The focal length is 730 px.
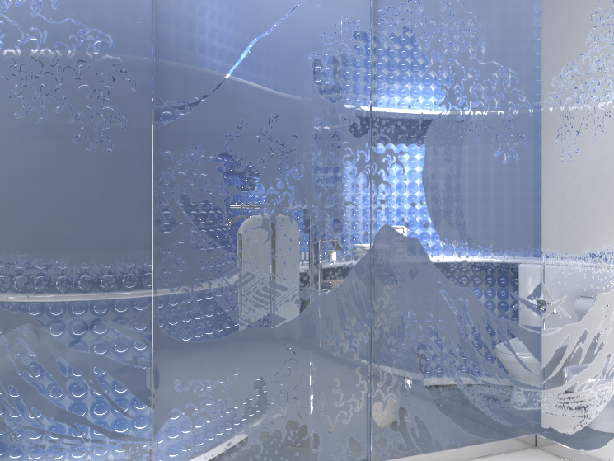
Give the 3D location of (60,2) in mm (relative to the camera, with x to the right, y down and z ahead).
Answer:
(-997, -924, 2930)

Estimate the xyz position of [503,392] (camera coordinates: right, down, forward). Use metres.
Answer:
(1.04, 0.85, 3.90)

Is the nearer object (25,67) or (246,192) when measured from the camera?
(25,67)

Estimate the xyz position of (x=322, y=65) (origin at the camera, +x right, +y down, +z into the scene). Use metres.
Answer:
(0.07, -0.78, 3.41)

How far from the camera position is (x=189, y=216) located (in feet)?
10.4

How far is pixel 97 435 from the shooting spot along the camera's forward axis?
306 centimetres

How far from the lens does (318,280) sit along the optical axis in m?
3.44

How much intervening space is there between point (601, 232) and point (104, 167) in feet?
7.71

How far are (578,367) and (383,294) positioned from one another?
108cm

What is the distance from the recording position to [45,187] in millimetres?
2933

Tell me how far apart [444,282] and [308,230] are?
2.62 ft

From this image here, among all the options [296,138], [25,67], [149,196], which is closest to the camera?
[25,67]

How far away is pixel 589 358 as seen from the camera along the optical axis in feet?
12.0

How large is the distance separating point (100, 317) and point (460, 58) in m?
2.16

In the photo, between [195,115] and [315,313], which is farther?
[315,313]

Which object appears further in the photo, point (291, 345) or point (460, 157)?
point (460, 157)

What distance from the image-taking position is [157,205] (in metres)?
3.10

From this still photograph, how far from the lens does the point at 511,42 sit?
385cm

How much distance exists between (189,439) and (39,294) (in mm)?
894

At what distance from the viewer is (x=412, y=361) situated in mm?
3648

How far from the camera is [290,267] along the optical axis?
338cm

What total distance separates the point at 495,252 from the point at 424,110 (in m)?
0.85

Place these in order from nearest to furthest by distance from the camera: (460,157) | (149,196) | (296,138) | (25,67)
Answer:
1. (25,67)
2. (149,196)
3. (296,138)
4. (460,157)
